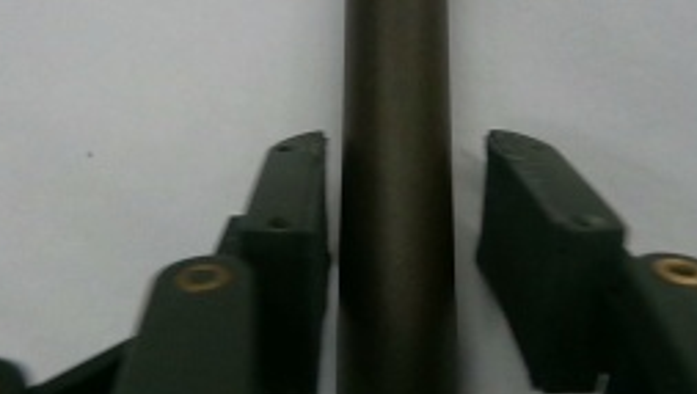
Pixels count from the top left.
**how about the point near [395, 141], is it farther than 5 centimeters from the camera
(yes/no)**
Yes

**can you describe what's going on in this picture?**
two black gripper fingers are open on either side of a dark, brownish-grey bar that runs from the top to the bottom of the view. behind it all is a plain, pale surface. the picture is a bit blurry.

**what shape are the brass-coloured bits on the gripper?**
small round rings

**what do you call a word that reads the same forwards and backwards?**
it's called a palindrome.

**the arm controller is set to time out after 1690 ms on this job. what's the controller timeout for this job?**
the timeout is set to 1690 ms.

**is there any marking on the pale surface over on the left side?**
yes, there's a tiny dark speck on it, but it's otherwise plain.

